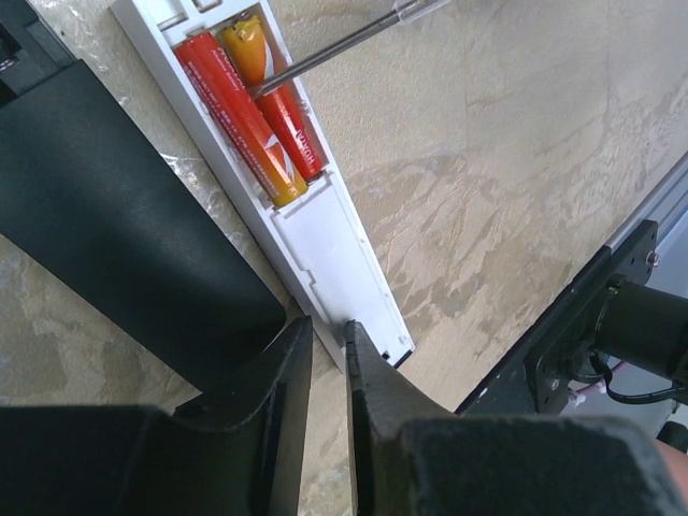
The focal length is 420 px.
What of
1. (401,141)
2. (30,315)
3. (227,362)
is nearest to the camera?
(30,315)

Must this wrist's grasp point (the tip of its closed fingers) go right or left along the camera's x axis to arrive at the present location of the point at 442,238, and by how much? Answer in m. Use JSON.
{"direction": "right", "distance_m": 0.053}

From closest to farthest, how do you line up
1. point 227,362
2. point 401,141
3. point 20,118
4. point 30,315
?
point 20,118 → point 30,315 → point 227,362 → point 401,141

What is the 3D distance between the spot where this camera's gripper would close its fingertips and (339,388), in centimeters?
5.5

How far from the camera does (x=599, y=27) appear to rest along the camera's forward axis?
0.792ft

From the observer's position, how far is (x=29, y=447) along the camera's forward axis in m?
0.031

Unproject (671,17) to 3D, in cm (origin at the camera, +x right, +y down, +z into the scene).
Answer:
(22.9, -17.4, 29.7)

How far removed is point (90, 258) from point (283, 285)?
0.066 meters

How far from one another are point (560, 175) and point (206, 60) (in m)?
0.235

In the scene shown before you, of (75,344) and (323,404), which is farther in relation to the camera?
(323,404)

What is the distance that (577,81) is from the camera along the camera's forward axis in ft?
0.802

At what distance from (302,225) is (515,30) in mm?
149

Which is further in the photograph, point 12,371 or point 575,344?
point 575,344

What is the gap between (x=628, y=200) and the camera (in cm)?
35.4

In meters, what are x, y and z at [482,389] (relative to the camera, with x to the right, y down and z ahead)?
(0.088, 0.086, 0.279)

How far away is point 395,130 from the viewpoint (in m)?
0.167

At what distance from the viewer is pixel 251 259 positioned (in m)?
0.144

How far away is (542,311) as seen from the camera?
0.308 m

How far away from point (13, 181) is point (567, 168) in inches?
10.98

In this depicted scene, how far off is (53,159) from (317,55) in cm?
8.0

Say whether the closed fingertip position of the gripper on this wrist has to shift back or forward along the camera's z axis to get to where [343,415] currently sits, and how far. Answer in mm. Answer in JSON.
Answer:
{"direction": "forward", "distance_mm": 52}

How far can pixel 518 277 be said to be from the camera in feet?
0.882

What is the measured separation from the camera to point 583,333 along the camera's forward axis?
1.095 ft

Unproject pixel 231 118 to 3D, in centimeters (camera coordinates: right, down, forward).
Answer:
(-3.0, -3.6, 10.6)

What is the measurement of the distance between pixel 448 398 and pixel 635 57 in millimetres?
261

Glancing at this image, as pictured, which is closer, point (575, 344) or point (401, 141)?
point (401, 141)

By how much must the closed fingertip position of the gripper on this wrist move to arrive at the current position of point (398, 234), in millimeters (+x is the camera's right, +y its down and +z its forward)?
(29, -36, 38)
